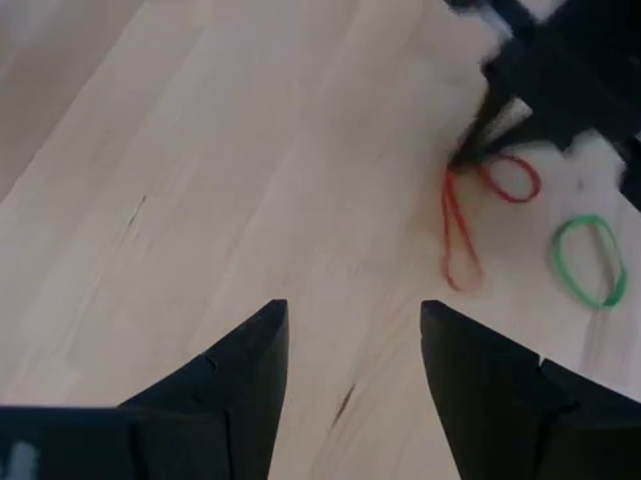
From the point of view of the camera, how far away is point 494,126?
0.279 m

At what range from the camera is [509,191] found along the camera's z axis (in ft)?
1.034

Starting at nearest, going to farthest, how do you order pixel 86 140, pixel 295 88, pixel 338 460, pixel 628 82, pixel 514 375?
1. pixel 514 375
2. pixel 628 82
3. pixel 338 460
4. pixel 86 140
5. pixel 295 88

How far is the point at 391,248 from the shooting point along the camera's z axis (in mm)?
288

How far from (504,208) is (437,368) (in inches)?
9.66

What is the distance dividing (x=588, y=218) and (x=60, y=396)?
0.365m

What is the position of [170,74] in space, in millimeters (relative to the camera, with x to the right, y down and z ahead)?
(-104, -115, 295)

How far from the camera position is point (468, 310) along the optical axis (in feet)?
0.936

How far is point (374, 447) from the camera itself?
252 millimetres

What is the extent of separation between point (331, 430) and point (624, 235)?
0.253 m

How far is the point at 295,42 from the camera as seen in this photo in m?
0.319

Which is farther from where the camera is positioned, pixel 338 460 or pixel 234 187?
pixel 234 187

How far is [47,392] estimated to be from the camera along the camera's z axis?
0.230m

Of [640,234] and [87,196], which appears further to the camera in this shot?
[640,234]

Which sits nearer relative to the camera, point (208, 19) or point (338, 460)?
point (338, 460)

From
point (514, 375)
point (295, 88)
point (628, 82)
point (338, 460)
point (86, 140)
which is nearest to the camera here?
point (514, 375)

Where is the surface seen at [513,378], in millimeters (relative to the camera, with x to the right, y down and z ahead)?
(30, 21, 67)

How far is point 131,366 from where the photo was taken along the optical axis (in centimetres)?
24.1

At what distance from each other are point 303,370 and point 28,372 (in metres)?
0.155

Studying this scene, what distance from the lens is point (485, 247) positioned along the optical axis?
11.80 inches

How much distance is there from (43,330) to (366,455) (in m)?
0.200

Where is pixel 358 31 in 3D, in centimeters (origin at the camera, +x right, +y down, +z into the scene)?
(2.9, -15.9, 33.2)

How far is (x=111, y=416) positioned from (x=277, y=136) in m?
0.276
